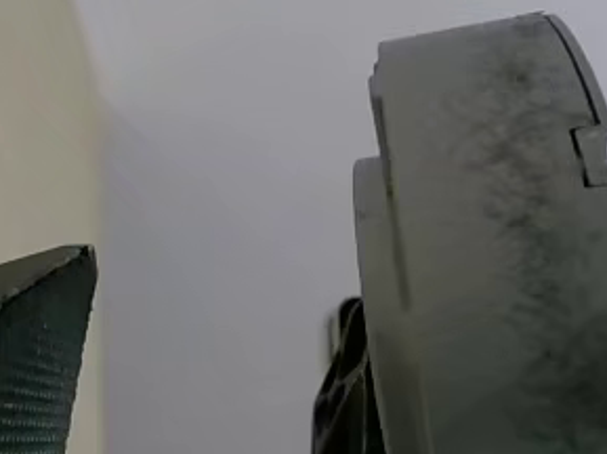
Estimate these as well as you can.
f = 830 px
- Calculate the distance from point (601,383) to point (557,265). Report lengths in mm.
- roughly 14 mm
- distance from camera to point (414,66)? Report lengths in mm.
- roughly 121 mm
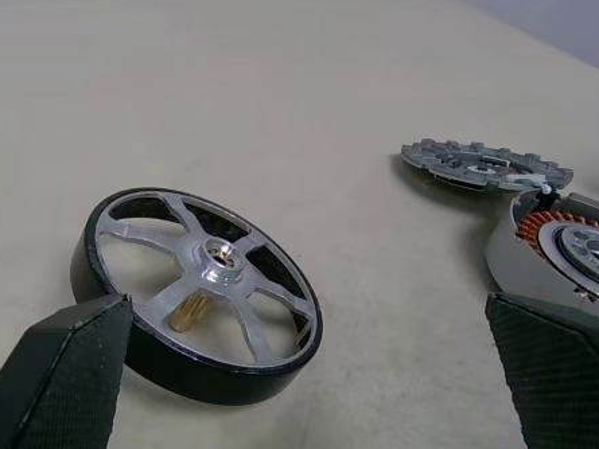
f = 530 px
- Calculate the distance from point (111,327) to point (522,422). Report lengths in mm.
- roughly 73 mm
- distance from camera to point (182,299)? Report lengths in mm.
- roughly 140 mm
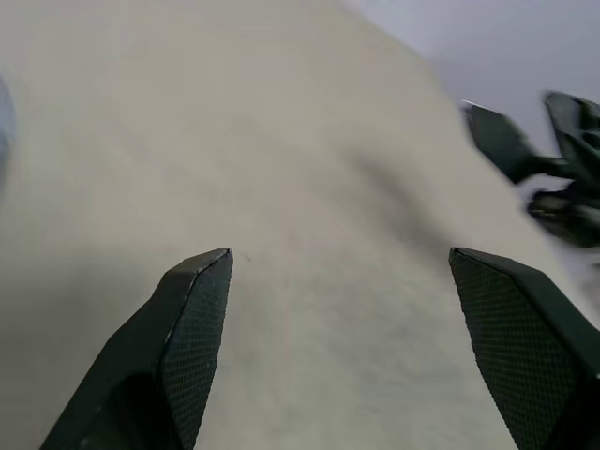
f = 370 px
- Calculate the distance from point (336,233) to point (403,182). Report lengths in mm.
- roughly 136 mm
- distance from camera to point (563,135)? Report lengths in mm.
- roughly 176 mm
